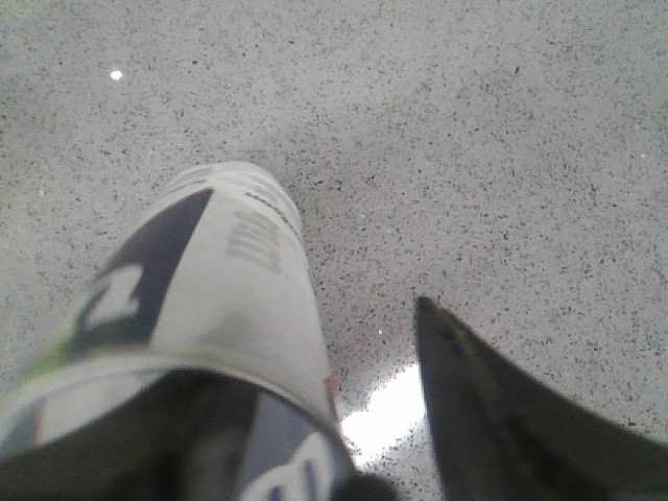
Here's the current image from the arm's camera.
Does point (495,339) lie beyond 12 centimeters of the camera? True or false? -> true
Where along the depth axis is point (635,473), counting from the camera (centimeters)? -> approximately 6.2 centimeters
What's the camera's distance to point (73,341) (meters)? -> approximately 0.140 meters
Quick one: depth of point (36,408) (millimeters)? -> approximately 123 millimeters
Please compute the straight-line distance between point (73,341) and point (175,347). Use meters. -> approximately 0.035 meters
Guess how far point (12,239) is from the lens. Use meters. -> approximately 0.293 meters
